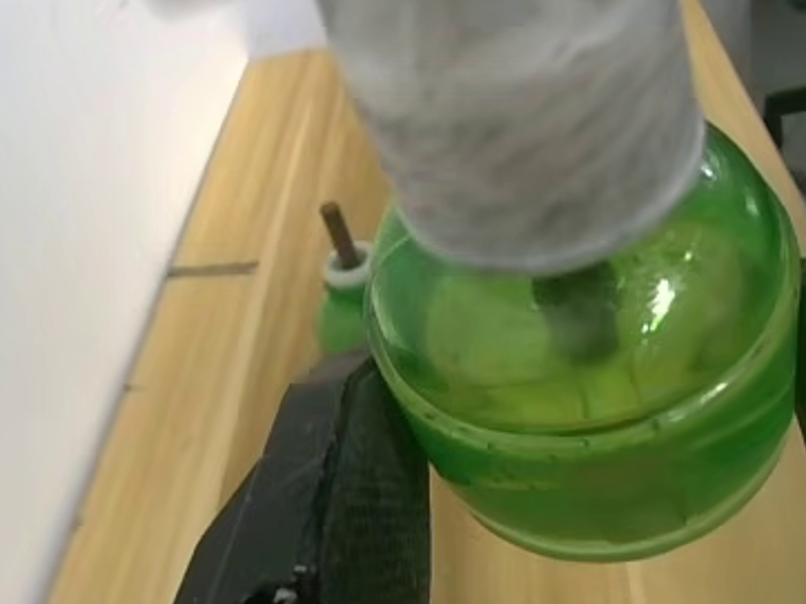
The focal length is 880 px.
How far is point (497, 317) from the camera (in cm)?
7.4
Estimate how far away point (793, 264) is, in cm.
8.2
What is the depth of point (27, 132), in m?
0.347
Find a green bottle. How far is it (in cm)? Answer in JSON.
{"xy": [604, 408], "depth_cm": 7.4}
